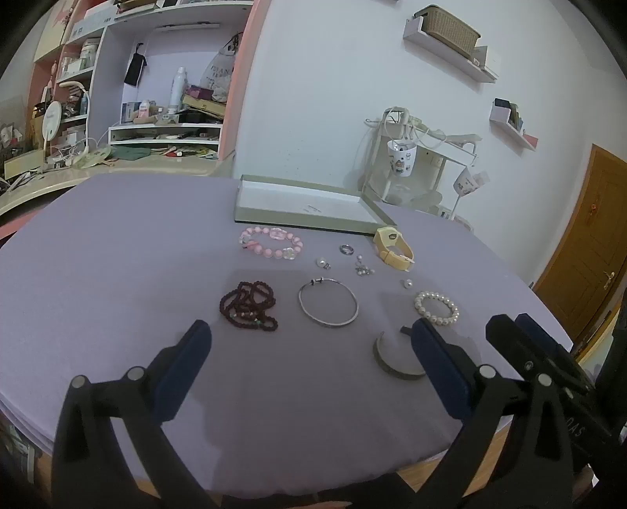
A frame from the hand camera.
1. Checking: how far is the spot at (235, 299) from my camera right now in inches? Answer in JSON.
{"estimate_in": 9.1}
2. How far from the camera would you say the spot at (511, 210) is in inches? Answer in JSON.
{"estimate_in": 50.2}
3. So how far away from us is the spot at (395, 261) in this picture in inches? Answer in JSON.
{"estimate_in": 13.9}
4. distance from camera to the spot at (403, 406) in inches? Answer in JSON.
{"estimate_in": 6.6}
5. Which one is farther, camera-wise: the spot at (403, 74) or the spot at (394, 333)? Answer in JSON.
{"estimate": "spot at (403, 74)"}
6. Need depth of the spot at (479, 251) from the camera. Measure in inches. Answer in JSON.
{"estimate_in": 21.8}
